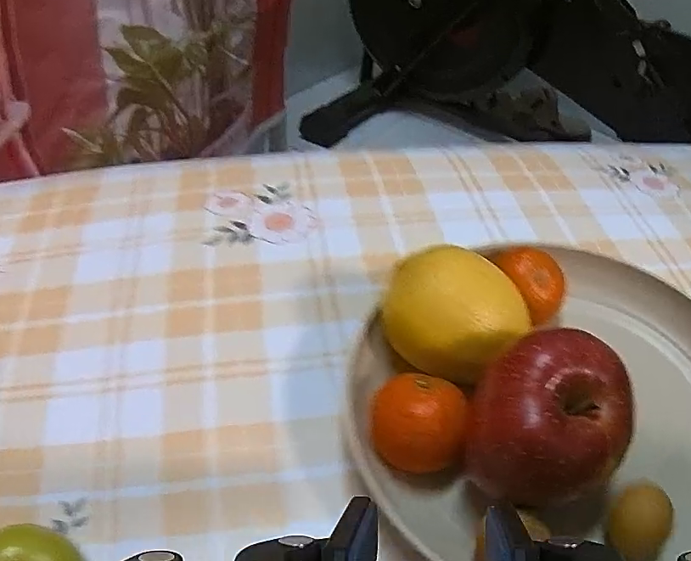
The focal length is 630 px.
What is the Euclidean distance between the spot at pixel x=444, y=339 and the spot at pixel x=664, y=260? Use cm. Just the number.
20
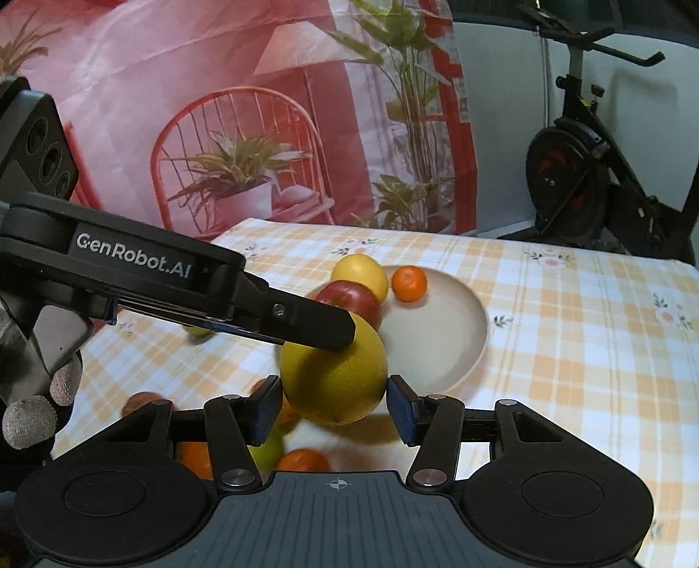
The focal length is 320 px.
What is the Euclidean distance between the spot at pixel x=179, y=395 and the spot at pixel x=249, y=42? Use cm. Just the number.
72
